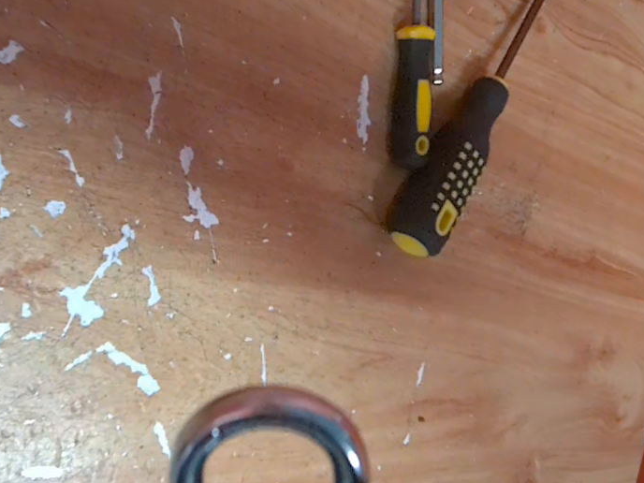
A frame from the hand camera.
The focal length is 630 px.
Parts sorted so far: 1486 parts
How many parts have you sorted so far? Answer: I have sorted 1486 parts so far.
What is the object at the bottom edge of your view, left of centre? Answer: A shiny, curved metal loop
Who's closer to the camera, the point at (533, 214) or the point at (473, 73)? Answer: The point at (473, 73).
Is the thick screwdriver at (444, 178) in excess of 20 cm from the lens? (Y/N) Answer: Y.
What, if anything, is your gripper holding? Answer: Nothing that can be seen.
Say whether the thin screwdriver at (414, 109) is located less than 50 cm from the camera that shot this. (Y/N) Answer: Y.
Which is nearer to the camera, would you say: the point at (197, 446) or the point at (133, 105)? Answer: The point at (197, 446).
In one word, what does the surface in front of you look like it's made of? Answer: Wood
